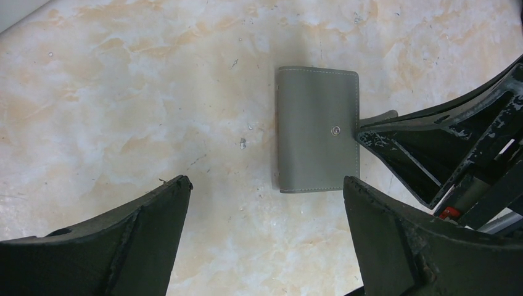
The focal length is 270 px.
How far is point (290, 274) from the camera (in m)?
0.236
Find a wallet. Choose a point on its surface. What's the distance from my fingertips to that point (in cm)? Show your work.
Where the fingertips would meet: at (265, 182), depth ≈ 14.9 cm
Wallet: at (318, 92), depth ≈ 22.3 cm
Ahead = object depth - fingertip depth = 22.3 - 14.9 = 7.4 cm
Right of the fingertips ≈ 4.4 cm
Down from the fingertips ≈ -6.6 cm
Straight-line distance = √(ahead² + right² + down²) = √(7.4² + 4.4² + (-6.6)²) = 10.8 cm
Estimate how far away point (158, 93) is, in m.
0.193
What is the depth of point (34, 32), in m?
0.165
